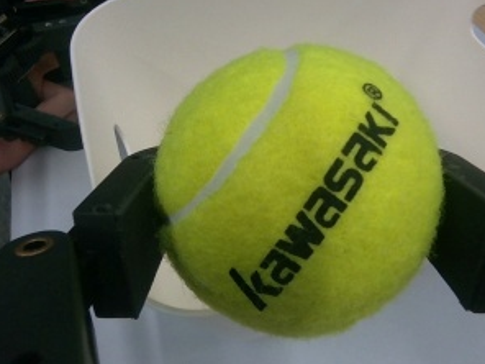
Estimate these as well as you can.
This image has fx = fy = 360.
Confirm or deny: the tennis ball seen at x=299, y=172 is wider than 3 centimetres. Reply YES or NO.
YES
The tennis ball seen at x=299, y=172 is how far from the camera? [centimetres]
Somewhere near 6.7 centimetres.
